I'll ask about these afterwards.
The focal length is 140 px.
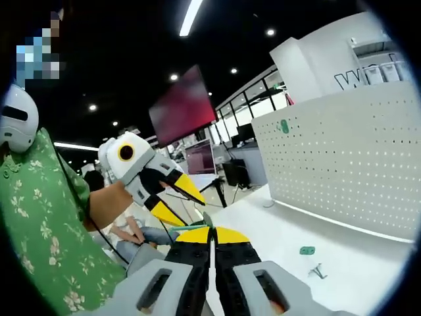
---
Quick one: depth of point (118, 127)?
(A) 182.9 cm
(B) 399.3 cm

(B) 399.3 cm

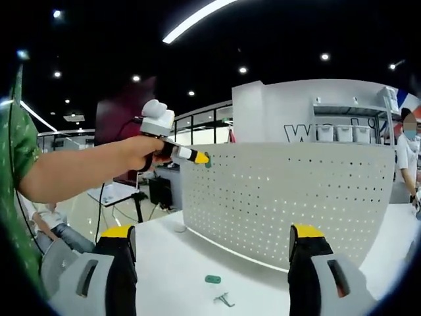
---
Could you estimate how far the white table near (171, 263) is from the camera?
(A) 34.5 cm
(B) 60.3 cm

(A) 34.5 cm

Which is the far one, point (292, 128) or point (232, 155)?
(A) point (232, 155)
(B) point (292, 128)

(B) point (292, 128)

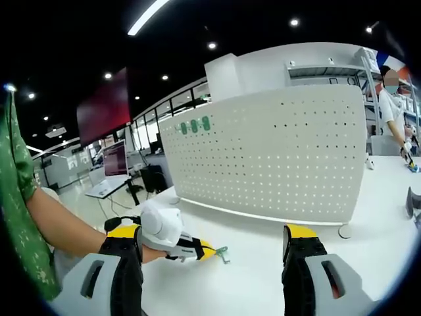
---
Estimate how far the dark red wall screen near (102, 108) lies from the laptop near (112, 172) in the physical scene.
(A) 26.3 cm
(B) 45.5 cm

(B) 45.5 cm

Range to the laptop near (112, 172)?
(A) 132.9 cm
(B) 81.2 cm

(B) 81.2 cm

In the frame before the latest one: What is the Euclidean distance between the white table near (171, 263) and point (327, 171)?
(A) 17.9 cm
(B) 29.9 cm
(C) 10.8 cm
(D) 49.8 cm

(D) 49.8 cm

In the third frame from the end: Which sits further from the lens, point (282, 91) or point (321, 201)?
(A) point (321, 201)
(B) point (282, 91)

(B) point (282, 91)

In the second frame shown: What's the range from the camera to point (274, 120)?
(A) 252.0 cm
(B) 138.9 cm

(A) 252.0 cm

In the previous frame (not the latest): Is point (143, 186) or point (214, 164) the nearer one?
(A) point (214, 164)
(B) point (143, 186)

(A) point (214, 164)

